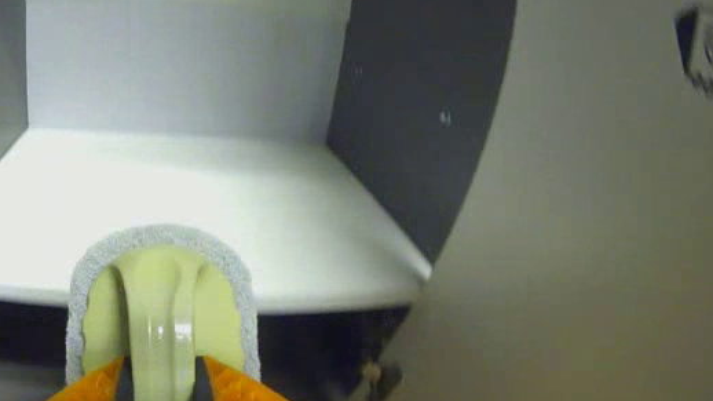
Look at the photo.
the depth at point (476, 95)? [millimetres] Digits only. 297
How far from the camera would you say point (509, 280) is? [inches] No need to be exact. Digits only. 10
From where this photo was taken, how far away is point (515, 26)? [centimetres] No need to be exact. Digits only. 25
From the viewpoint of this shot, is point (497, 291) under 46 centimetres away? Yes
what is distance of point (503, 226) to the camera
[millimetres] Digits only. 277
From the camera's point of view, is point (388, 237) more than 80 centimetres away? No
